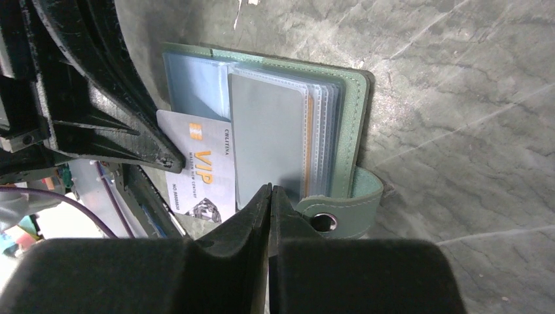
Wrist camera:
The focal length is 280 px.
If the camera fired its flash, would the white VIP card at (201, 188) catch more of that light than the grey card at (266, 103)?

No

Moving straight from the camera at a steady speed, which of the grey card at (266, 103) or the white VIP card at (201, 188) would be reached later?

The white VIP card

